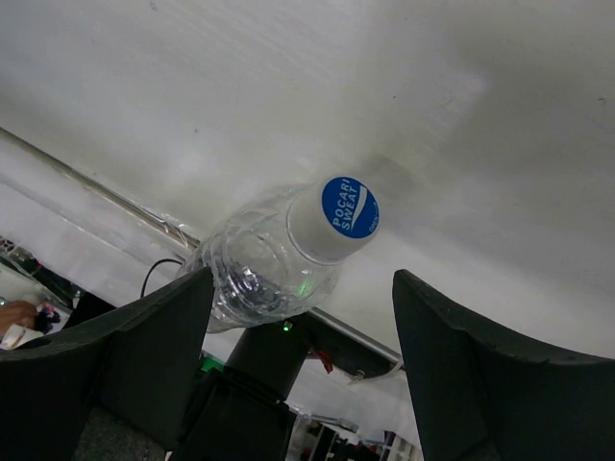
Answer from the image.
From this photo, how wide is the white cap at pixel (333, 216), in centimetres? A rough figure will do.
3 centimetres, roughly.
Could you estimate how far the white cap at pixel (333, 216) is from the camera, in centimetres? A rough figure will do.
Maybe 13 centimetres.
